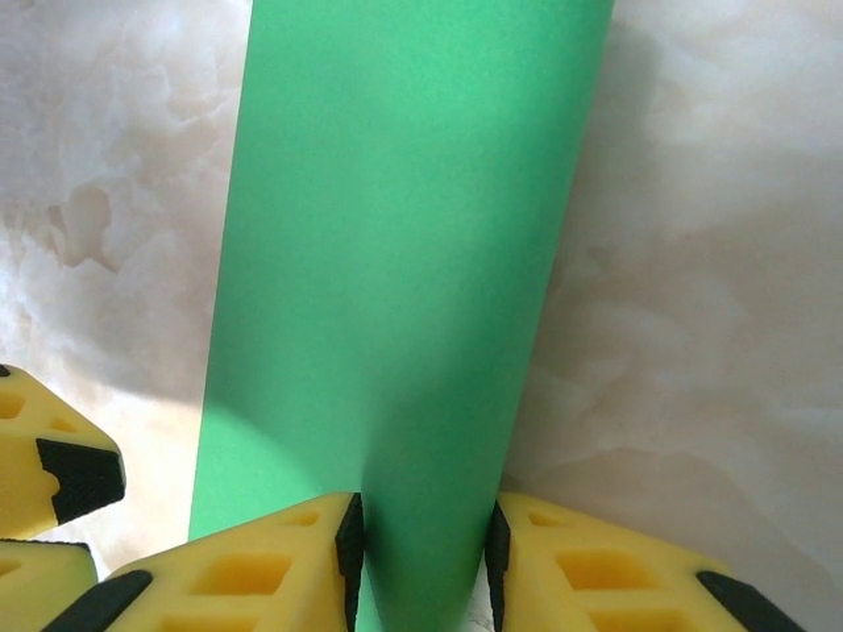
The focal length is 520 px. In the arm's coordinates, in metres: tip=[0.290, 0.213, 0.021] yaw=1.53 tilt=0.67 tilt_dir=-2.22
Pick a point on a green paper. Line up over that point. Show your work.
Green paper: at (411, 131)
Where the gripper would land: (425, 517)
Offset right in the image ≈ -0.003 m
Offset up in the image ≈ 0.068 m
Image right, in the arm's axes = (cos(yaw), sin(yaw)) = (cos(1.53), sin(1.53)) = (0.041, 0.999)
Image up, in the arm's axes = (-sin(yaw), cos(yaw)) = (-0.999, 0.041)
Move = offset right × image right + offset up × image up = -0.003 × (0.041, 0.999) + 0.068 × (-0.999, 0.041) = (-0.068, 0.000) m
New position = tip + move = (0.290, 0.213) + (-0.068, 0.000) = (0.222, 0.213) m
Length of the move = √((-0.068)² + 0.000²) = 0.068 m
Lined up before moving (within 0.02 m)? 0.068 ≥ 0.02, so no
